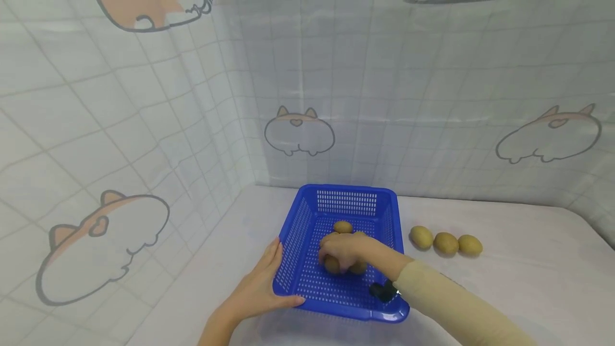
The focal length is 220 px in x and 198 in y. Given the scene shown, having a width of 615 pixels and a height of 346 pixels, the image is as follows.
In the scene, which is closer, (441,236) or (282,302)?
(282,302)

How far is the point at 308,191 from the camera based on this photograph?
2.094 feet

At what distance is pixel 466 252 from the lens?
0.518m

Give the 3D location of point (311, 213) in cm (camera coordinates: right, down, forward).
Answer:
(-1.3, 13.3, 65.8)

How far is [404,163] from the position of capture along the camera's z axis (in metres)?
0.628

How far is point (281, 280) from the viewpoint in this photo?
1.536ft

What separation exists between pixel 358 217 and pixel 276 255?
29.2cm

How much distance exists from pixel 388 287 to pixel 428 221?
31.4 cm

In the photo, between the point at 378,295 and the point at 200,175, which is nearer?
the point at 378,295

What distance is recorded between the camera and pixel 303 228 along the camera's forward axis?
0.604 metres

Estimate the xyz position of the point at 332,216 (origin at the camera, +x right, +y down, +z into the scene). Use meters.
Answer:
(0.049, 0.143, 0.666)

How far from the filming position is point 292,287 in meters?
0.493

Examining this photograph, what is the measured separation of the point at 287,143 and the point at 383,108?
28.8 centimetres

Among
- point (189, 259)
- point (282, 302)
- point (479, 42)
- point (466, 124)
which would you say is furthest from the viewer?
point (189, 259)

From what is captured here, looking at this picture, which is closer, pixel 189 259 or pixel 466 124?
pixel 466 124

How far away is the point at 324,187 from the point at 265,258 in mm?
272

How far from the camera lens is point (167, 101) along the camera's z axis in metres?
0.424

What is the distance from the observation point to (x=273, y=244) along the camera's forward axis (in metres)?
0.479

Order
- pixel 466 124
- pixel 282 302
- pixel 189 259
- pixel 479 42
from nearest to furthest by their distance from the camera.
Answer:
pixel 282 302, pixel 479 42, pixel 466 124, pixel 189 259

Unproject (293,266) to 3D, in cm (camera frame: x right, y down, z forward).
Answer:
(-5.2, 24.1, 52.2)

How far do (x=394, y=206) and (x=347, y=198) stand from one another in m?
0.139

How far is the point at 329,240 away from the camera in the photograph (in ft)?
1.571

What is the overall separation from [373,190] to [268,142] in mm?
346
